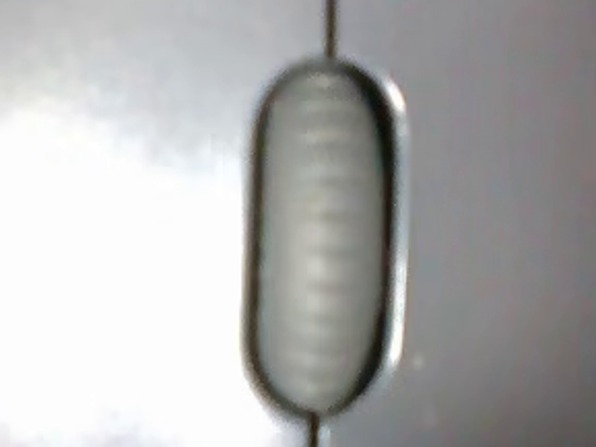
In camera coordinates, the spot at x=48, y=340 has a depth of 0.08m.
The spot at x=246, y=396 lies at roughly 0.08m from the camera.
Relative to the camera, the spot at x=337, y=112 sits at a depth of 0.08m.
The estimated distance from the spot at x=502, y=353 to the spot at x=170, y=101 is 0.03m.
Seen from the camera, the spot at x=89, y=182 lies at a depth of 0.08m.
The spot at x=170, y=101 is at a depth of 0.08m.
